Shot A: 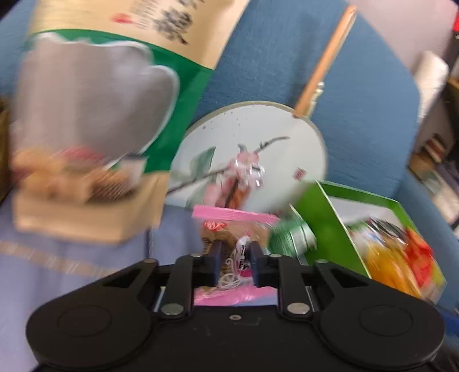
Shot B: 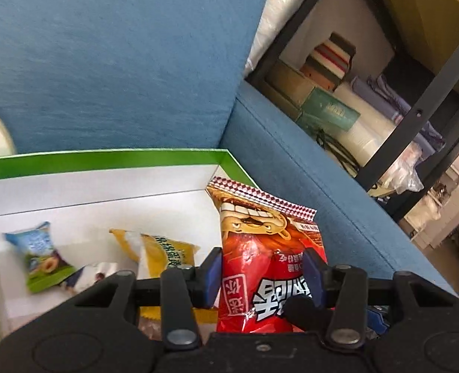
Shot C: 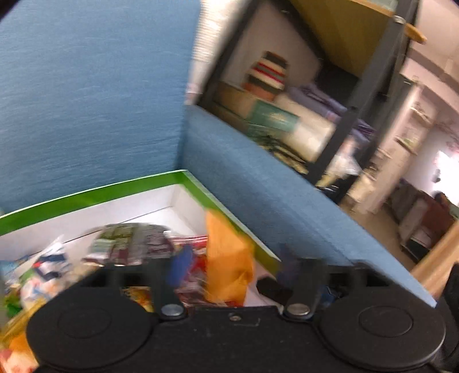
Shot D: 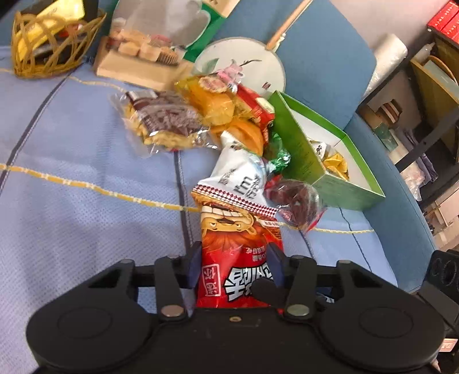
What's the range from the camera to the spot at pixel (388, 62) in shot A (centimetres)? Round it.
23 centimetres

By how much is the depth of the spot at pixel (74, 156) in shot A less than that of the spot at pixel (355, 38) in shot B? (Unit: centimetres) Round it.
45 centimetres

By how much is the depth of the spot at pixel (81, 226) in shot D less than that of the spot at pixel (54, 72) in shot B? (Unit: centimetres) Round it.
7 centimetres

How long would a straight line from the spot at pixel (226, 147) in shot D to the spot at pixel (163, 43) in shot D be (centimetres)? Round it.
17 centimetres

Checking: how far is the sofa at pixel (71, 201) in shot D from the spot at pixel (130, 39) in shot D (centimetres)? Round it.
21 centimetres

